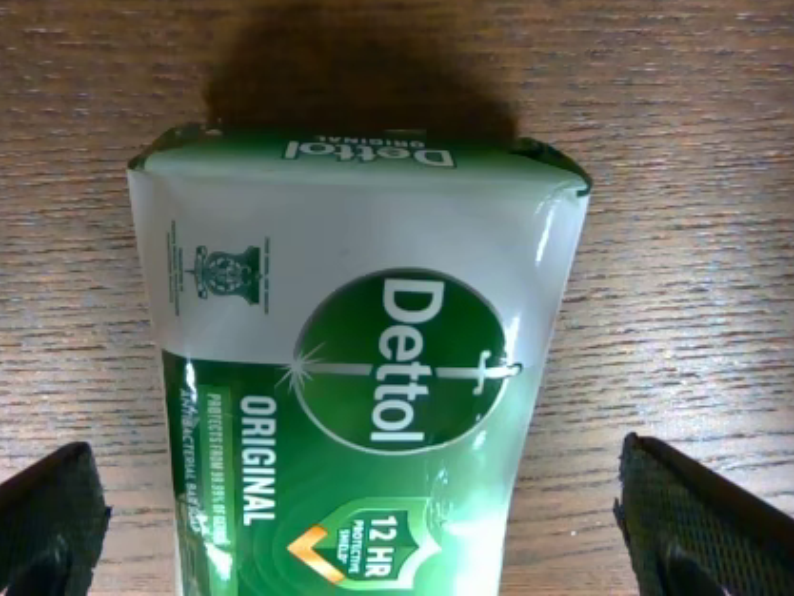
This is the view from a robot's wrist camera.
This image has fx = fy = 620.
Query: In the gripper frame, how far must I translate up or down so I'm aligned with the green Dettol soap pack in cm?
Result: It's 2.2cm up.
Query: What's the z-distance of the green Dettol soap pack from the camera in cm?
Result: I'd say 8.0cm.
